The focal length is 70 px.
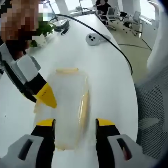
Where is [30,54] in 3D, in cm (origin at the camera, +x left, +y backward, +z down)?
(43.5, -45.6, -24.7)

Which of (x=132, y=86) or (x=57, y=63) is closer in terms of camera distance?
(x=132, y=86)

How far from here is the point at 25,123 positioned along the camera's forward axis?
0.19m

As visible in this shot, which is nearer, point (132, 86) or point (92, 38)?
point (132, 86)

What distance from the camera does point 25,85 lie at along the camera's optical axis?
2.84 inches

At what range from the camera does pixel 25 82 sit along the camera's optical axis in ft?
0.22

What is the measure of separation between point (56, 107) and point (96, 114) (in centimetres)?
12.1

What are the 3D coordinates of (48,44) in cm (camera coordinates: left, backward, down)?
(25.9, -45.2, -29.6)

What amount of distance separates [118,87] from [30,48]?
0.79 m

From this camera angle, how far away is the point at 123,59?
26.8 centimetres

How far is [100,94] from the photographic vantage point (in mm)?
212

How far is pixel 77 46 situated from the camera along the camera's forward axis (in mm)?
355

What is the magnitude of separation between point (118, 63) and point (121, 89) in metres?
0.11

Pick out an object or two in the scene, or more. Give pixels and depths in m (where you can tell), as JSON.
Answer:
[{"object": "clear plastic food container", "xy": [64, 108]}, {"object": "green plant", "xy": [43, 29], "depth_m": 0.365}, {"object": "mesh chair", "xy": [164, 105]}, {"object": "black cable", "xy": [114, 46]}]

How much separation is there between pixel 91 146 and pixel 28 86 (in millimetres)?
196

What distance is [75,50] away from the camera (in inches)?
13.31

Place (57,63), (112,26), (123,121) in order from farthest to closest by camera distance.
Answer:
(112,26)
(57,63)
(123,121)

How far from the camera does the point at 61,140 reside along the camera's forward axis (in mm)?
158
